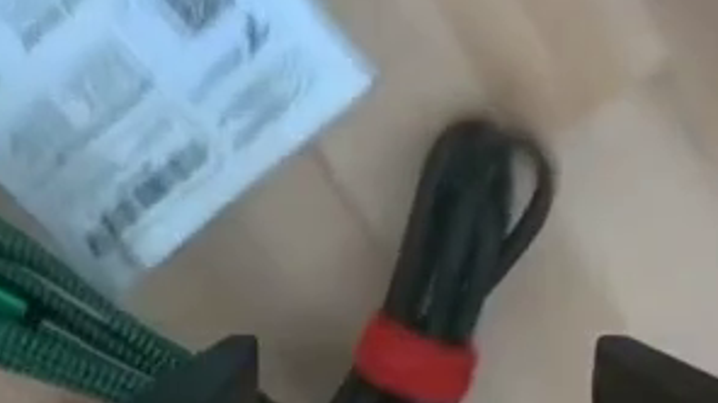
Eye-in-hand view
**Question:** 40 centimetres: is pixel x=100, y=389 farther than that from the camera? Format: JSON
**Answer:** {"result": false}

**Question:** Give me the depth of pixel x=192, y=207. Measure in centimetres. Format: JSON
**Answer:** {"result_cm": 18.7}

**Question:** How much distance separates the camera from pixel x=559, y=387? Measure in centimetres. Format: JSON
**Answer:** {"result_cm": 22.7}

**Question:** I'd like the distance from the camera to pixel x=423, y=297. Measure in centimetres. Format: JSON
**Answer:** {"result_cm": 18.0}

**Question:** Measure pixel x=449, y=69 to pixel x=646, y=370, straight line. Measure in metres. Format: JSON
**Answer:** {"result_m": 0.120}

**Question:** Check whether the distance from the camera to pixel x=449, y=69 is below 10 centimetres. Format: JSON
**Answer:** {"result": false}

